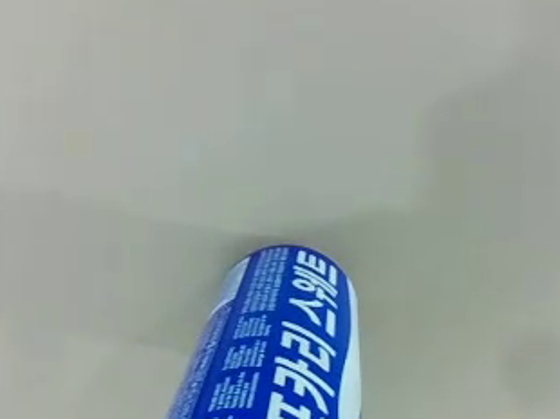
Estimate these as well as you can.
From where the picture was taken, the spot at pixel [472, 268] is about 23.2 cm away.
The camera is separated from the spot at pixel [331, 49] by 21.7 cm.
The depth of the spot at pixel [257, 264] is 20.7 cm.
Measured from the camera, the spot at pixel [270, 174] is 23.0 cm away.
The estimated distance from the spot at pixel [472, 268] to the spot at pixel [333, 217] is 5.5 cm.
From the lens, the spot at pixel [362, 51] is about 21.6 cm away.
The distance separating the spot at pixel [331, 49] and the spot at pixel [257, 264] is roughly 7.7 cm.
